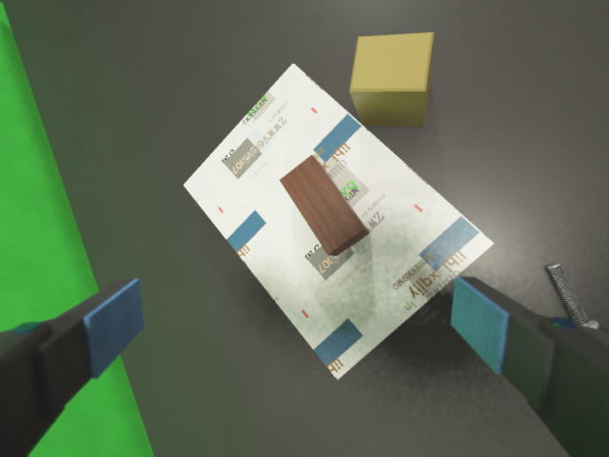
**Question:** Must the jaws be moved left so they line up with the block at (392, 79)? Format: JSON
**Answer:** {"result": false}

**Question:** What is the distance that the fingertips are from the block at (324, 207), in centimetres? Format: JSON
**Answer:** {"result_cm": 11.9}

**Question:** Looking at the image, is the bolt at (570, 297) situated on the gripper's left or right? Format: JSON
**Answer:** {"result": "right"}

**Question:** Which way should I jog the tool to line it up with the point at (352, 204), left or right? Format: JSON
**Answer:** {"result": "right"}

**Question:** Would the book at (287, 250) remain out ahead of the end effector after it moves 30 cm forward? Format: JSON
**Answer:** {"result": false}

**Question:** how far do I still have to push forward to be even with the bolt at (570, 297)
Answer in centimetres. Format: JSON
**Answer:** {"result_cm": 8.9}

